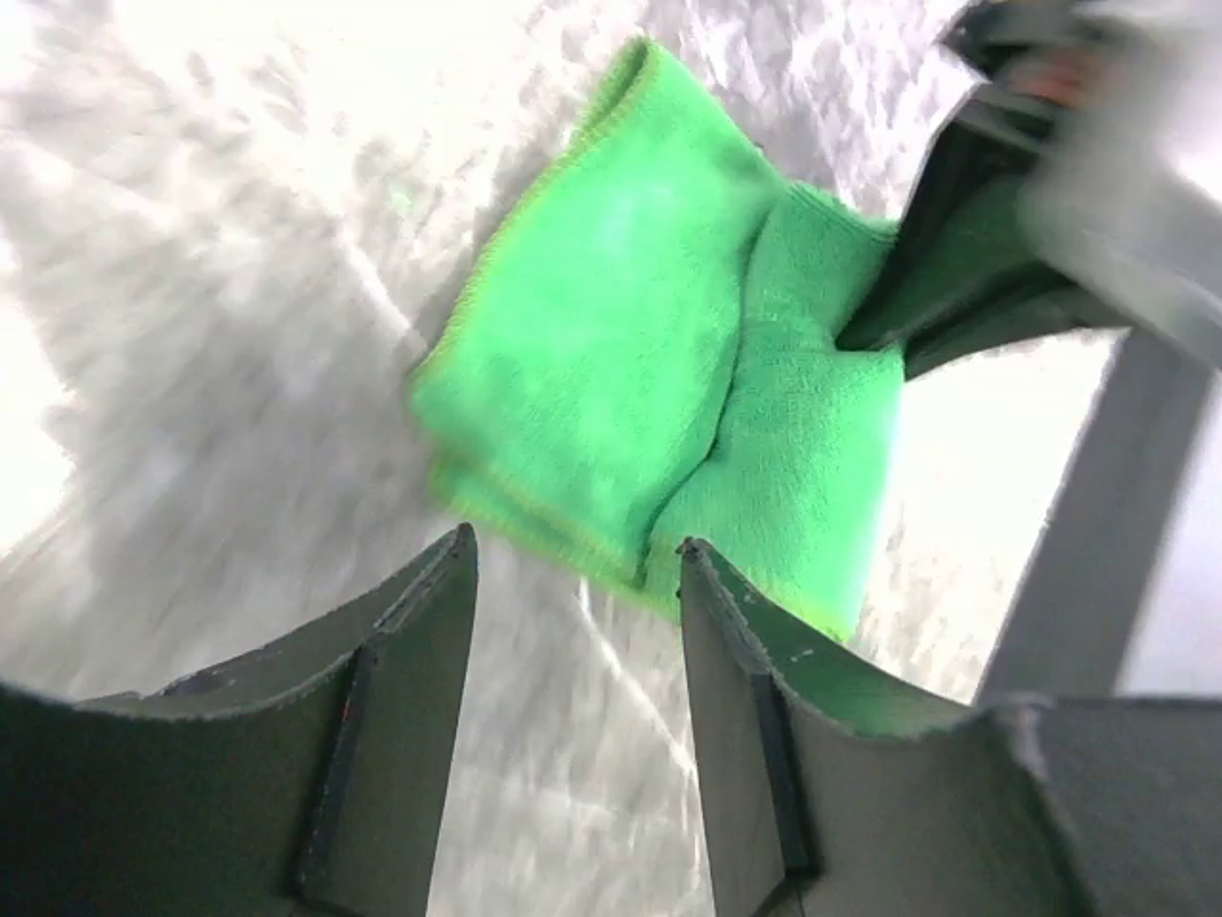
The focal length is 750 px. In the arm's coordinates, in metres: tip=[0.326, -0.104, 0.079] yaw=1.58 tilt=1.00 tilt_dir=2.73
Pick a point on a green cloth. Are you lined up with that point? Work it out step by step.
Green cloth: at (638, 386)
Going straight down, the gripper lands at: (450, 523)
Error right in the picture ≈ 0.056 m
Error up in the picture ≈ 0.041 m
Picture right, in the arm's axes = (cos(yaw), sin(yaw)) = (cos(1.58), sin(1.58)) = (-0.009, 1.000)
Picture up, in the arm's axes = (-sin(yaw), cos(yaw)) = (-1.000, -0.009)
Move = error right × picture right + error up × picture up = 0.056 × (-0.009, 1.000) + 0.041 × (-1.000, -0.009) = (-0.042, 0.056) m
New position = tip + move = (0.326, -0.104) + (-0.042, 0.056) = (0.284, -0.048) m
Length of the move = √((-0.042)² + 0.056²) = 0.070 m
Lined up (within 0.02 m)? 0.070 ≥ 0.02, so no
